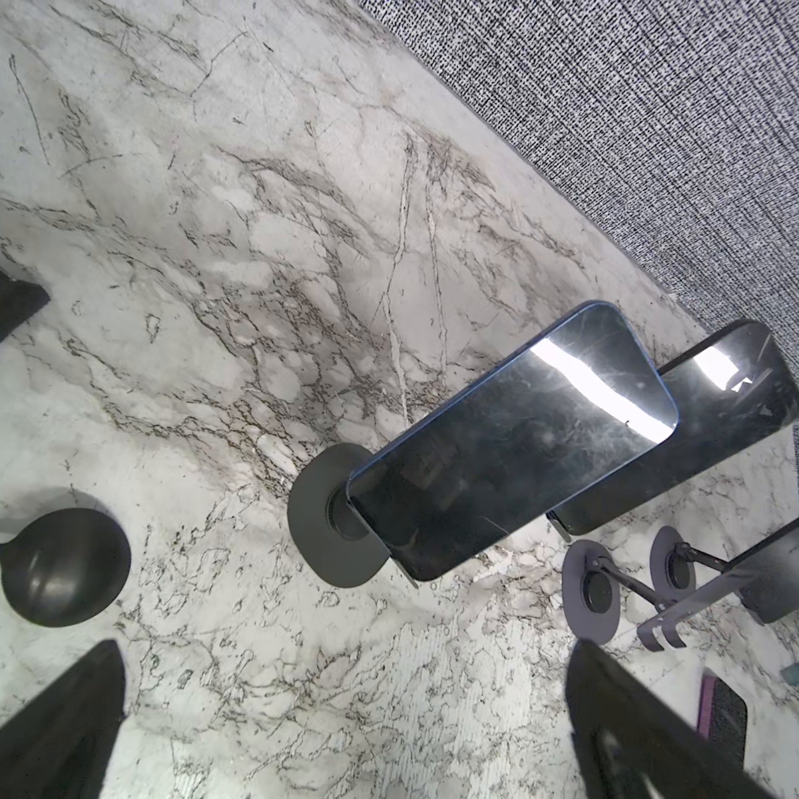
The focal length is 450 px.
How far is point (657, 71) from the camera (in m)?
0.407
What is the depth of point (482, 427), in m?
0.202
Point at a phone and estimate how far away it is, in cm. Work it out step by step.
Location: (570, 409)
Edges: (373, 532), (647, 357)
Size in pixels = √((647 - 373)² + (532 - 357)²) = 325 px
Real size ≈ 14.1 cm
Depth = focal length × real size / size in pixels = 450 × 14.1 / 325 = 19.5 cm
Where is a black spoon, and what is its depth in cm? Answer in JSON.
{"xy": [64, 561], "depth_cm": 19.5}
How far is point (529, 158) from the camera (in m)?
0.494
